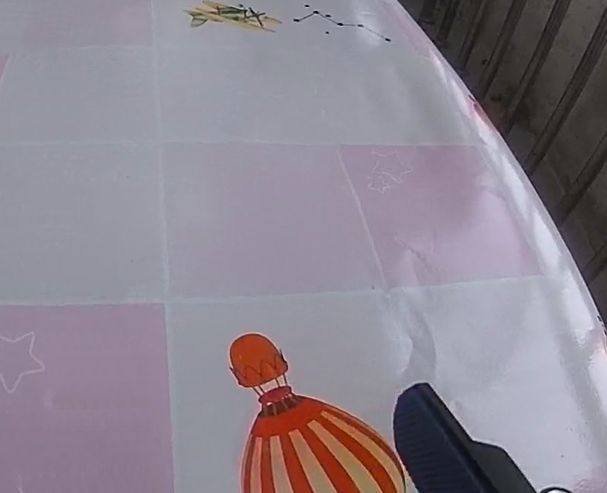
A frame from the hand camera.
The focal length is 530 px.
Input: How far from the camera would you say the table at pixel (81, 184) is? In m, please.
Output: 0.240 metres
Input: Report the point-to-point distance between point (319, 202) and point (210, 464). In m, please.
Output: 0.142 metres
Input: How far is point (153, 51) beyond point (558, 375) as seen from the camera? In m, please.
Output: 0.097 metres
